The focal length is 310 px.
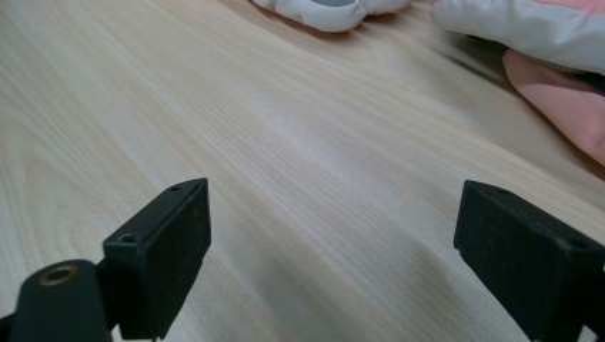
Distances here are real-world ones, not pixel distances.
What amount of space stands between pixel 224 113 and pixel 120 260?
4.43 inches

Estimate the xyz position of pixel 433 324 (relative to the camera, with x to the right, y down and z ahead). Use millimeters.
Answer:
(44, 52, 104)

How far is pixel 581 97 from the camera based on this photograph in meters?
0.12

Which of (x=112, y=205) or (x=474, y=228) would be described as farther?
(x=112, y=205)

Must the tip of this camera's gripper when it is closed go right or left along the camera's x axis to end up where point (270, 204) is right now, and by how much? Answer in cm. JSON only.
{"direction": "left", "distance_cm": 2.2}

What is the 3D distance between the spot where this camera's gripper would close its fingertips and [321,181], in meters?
0.02

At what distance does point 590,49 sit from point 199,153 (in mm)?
157

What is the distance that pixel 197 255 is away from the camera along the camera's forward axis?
0.09 meters

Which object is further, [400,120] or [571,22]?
[400,120]

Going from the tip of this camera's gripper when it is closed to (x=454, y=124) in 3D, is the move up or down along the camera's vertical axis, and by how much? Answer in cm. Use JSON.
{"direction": "up", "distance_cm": 2.8}

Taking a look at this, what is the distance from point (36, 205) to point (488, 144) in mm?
209

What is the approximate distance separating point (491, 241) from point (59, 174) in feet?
0.60

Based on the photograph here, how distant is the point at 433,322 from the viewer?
104 millimetres

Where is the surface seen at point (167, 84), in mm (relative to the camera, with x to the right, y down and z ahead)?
(-77, -49, 178)

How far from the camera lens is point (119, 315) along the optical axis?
2.42 inches

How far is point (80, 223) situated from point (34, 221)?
23 millimetres

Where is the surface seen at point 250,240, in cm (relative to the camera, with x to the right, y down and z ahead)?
(-2.1, 2.8, 12.5)

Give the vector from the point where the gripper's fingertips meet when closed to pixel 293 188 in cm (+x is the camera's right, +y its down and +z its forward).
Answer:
(-1.3, 0.1, 2.3)

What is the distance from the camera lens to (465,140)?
0.456ft

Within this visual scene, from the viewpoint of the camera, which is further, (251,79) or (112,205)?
(251,79)

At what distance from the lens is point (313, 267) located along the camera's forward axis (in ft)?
0.39

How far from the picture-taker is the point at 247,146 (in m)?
0.15

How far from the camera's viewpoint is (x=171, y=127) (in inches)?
6.31

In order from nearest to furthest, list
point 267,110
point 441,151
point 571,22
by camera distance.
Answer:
point 571,22 → point 441,151 → point 267,110

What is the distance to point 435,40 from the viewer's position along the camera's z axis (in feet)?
0.57

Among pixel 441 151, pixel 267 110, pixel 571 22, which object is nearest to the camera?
pixel 571 22
